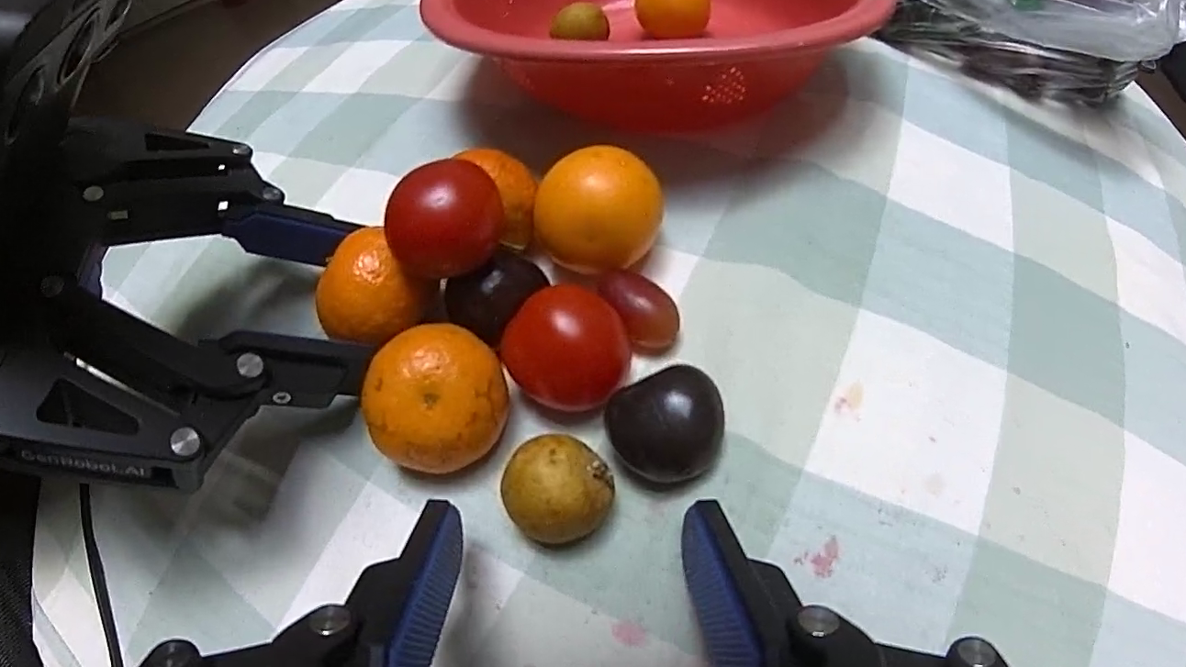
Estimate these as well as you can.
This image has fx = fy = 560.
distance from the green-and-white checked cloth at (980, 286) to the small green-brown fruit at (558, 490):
5.9 inches
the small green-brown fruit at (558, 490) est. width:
1.0 inches
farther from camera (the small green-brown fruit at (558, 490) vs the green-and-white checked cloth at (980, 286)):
the green-and-white checked cloth
